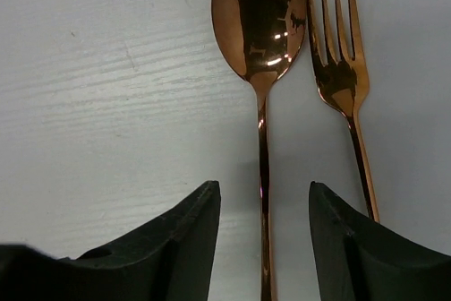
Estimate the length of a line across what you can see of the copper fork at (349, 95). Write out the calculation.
Physical size ≈ 2.0 cm
Opposite edges: (324, 100), (368, 93)
Size in the image = sqrt((368 - 324)^2 + (100 - 93)^2) = 45 px
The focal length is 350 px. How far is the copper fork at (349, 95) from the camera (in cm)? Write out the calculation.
Distance from the camera = focal length * physical size / size in the image = 350 * 2.0 / 45 = 15.6 cm
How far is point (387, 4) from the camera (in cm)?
15.4
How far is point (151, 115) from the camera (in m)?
0.164
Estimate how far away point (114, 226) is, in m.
0.174
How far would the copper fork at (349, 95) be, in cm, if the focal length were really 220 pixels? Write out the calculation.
Distance from the camera = focal length * physical size / size in the image = 220 * 2.0 / 45 = 9.8 cm
